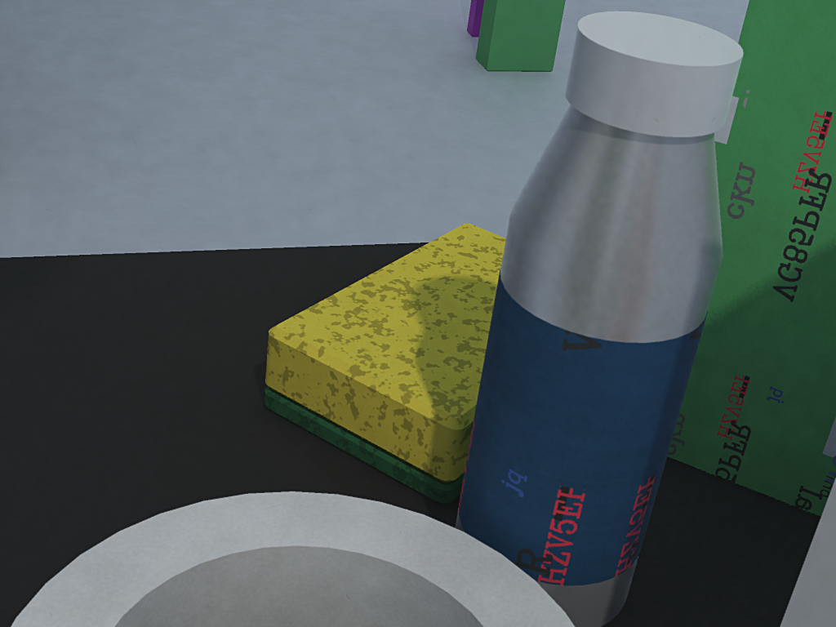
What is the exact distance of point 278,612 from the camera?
25.2cm

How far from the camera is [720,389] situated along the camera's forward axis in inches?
12.16

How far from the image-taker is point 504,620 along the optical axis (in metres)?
0.232

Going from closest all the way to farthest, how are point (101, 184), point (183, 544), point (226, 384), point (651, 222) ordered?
point (651, 222) → point (183, 544) → point (226, 384) → point (101, 184)

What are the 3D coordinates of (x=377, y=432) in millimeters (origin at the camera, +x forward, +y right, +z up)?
(300, -10, -30)

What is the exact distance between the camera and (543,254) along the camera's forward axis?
0.223m

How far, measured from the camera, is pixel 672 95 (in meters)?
0.206

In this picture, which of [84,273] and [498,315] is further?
[84,273]

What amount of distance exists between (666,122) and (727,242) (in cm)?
9.0

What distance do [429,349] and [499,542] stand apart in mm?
69

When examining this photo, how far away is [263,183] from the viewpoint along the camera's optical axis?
2.018m

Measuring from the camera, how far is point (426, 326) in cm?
32.0

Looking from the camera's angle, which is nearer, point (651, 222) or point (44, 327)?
point (651, 222)

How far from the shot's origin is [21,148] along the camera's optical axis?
6.637 ft

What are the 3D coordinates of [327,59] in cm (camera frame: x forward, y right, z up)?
(259.4, -19.5, 55.0)

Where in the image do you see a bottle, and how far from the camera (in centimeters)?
(601, 309), 22.2 centimeters

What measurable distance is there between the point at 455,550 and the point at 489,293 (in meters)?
0.108

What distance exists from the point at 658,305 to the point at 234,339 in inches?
6.40
